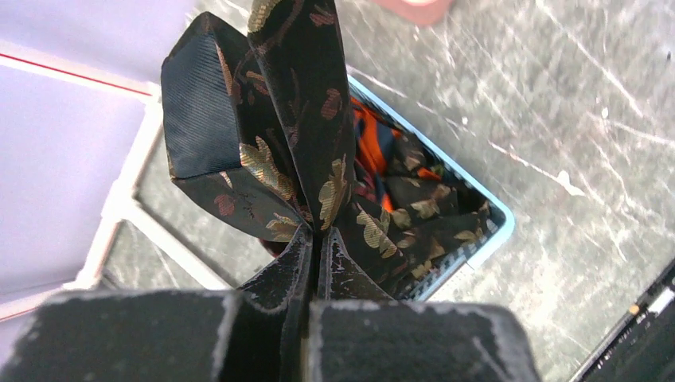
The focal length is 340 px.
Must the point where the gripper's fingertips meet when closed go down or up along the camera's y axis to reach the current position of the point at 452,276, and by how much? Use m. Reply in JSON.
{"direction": "down", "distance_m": 0.077}

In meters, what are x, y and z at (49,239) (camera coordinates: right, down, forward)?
(-0.473, 0.076, 0.561)

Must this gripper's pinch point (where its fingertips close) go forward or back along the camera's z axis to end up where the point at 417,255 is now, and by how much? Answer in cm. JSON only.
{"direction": "forward", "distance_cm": 16.4}

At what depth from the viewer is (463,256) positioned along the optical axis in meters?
0.348

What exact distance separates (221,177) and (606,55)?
433 mm

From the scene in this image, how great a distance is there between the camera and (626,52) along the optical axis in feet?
1.179

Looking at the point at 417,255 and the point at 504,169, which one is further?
the point at 504,169

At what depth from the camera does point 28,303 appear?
1.814 ft

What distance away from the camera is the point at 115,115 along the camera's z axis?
1.760 ft

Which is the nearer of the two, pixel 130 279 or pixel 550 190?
pixel 550 190

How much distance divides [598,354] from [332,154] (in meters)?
0.428

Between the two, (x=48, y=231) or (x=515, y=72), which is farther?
(x=48, y=231)

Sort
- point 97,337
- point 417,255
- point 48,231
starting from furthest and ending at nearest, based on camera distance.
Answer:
point 48,231, point 417,255, point 97,337

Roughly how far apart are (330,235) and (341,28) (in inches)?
16.10

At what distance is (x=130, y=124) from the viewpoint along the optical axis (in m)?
0.567

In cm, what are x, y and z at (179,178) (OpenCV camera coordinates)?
(-6.4, -0.6, 13.9)

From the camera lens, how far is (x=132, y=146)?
58.1 centimetres

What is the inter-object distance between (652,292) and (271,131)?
1.464 ft

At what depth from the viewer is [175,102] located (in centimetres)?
12.6

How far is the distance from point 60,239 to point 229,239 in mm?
308

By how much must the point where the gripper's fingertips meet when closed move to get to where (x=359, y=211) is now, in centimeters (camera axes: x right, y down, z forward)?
(1.6, -0.9, 0.4)

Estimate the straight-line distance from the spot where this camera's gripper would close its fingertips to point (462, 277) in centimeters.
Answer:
32.5

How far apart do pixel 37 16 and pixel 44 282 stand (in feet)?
1.454

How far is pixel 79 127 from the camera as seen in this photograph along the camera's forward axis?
19.64 inches

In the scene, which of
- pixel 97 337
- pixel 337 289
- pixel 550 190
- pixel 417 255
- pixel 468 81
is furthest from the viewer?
pixel 468 81

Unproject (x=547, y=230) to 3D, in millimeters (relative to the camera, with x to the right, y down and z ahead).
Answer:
(240, 42, 389)

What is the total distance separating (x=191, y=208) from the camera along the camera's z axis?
1.797ft
